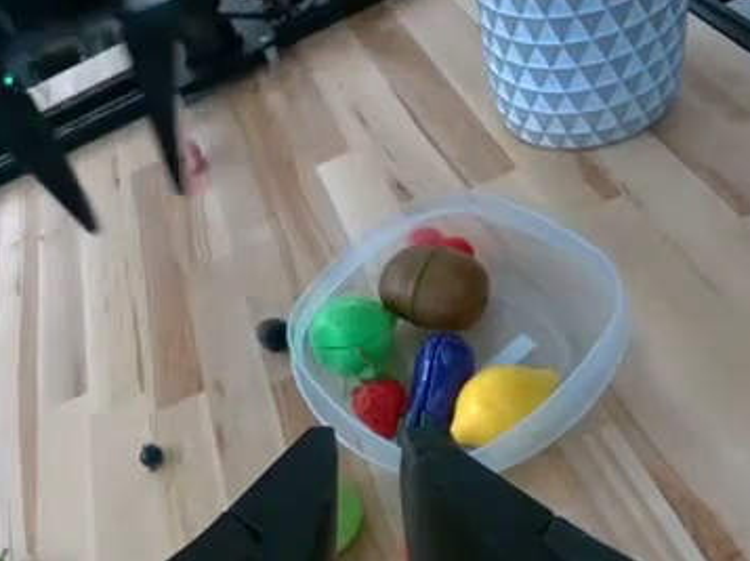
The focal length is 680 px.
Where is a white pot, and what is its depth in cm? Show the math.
Pixel: (587, 36)
Opposite edges: (486, 54), (681, 54)
Span in pixels = 681 - 486 = 195 px
Real span ~ 12.3 cm
Depth = focal length * real span / span in pixels = 680 * 12.3 / 195 = 42.9 cm
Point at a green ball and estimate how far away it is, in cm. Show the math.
Pixel: (351, 324)
Opposite edges: (309, 330), (392, 342)
Span in pixels = sqrt((392 - 309)**2 + (342 - 330)**2) = 84 px
Real span ~ 4.8 cm
Depth = focal length * real span / span in pixels = 680 * 4.8 / 84 = 38.9 cm
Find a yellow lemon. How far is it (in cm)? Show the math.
Pixel: (507, 389)
Opposite edges: (480, 373), (517, 421)
Span in pixels = sqrt((517 - 480)**2 + (421 - 373)**2) = 61 px
Real span ~ 3.0 cm
Depth = focal length * real span / span in pixels = 680 * 3.0 / 61 = 33.4 cm
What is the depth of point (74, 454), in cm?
46.9
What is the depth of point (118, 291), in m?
0.556
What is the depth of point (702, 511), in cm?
32.1
